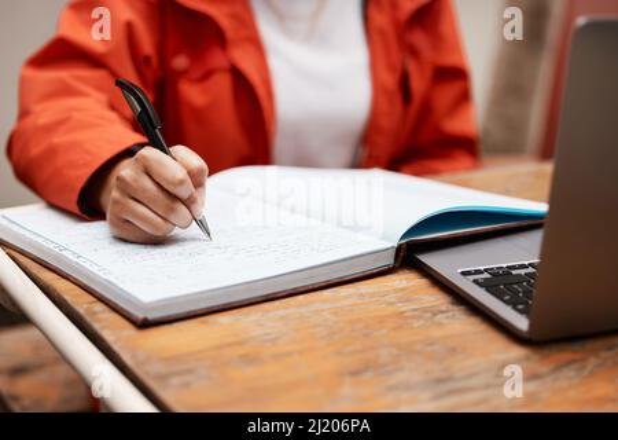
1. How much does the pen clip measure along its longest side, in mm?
45 millimetres
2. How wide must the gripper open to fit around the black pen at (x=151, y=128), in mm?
13 millimetres
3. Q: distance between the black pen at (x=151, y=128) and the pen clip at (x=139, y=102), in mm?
22 millimetres
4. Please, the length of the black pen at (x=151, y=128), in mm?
127 millimetres
